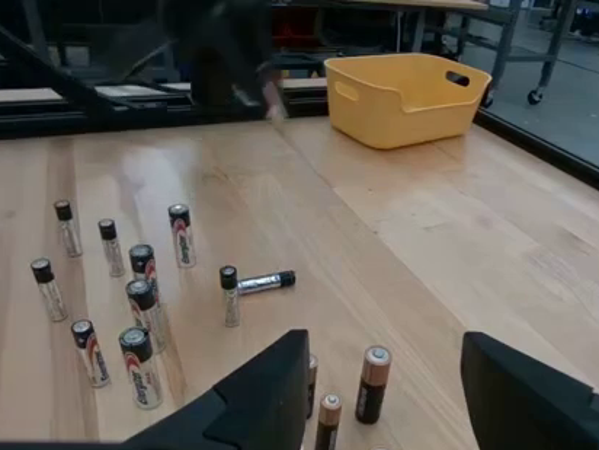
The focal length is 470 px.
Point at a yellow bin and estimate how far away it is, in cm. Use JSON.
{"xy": [397, 99], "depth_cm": 53.5}
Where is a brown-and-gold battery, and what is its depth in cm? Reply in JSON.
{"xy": [375, 369], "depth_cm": 23.4}
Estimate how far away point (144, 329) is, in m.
0.23
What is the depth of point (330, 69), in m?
0.58
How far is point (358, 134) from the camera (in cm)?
58.4
